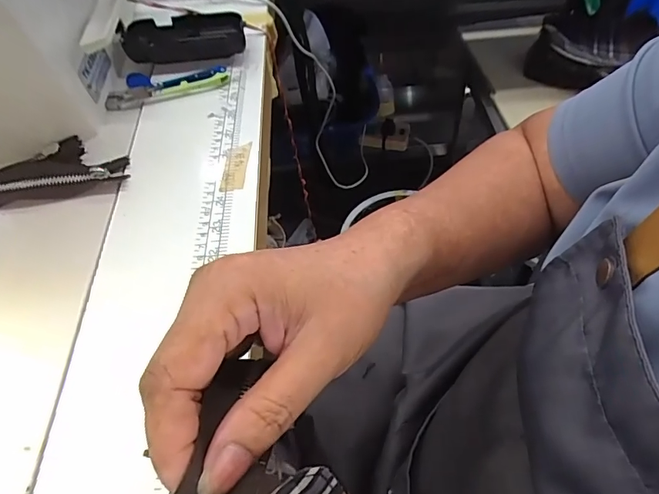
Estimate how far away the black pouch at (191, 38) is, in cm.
43.7
